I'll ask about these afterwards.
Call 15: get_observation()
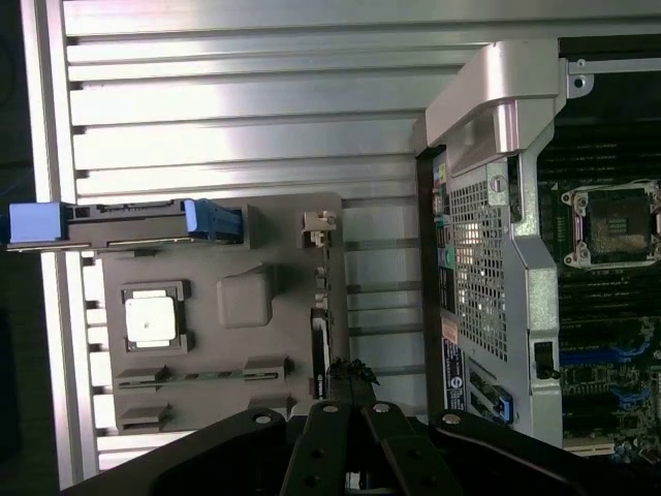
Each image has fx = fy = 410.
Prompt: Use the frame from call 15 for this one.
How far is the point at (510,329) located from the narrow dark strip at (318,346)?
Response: Approx. 0.133 metres

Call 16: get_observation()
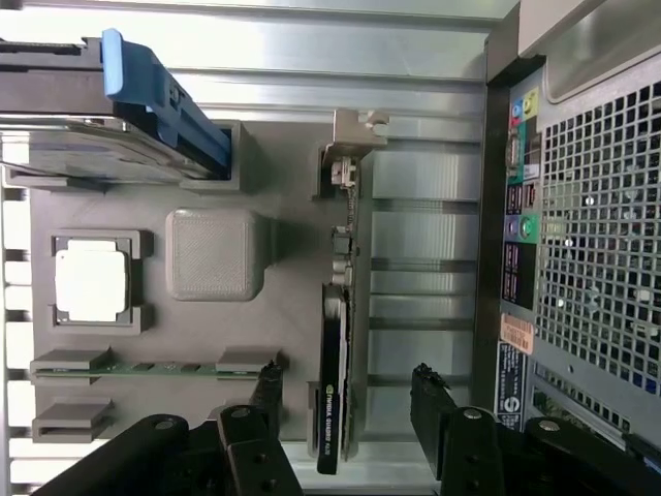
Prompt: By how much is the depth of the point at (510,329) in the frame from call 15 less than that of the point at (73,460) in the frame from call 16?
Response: 0.043 metres

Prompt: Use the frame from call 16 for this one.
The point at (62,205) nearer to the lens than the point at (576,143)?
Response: Nope

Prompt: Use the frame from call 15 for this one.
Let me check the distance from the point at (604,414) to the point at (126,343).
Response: Approx. 0.438 metres

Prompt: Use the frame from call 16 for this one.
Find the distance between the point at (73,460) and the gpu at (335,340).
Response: Approx. 0.220 metres

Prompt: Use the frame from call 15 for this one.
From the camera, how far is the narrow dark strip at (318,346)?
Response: Approx. 0.299 metres

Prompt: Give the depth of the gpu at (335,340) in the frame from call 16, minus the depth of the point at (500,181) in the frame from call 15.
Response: -0.032 metres

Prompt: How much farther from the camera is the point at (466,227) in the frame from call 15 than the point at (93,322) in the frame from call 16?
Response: 0.041 metres

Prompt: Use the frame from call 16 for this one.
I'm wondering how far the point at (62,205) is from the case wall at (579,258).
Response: Approx. 0.295 metres

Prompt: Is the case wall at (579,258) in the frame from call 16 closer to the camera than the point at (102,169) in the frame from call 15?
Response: Yep

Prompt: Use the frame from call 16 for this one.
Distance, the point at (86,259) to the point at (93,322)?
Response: Approx. 0.040 metres

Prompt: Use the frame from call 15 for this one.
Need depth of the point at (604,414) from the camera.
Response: Approx. 0.370 metres

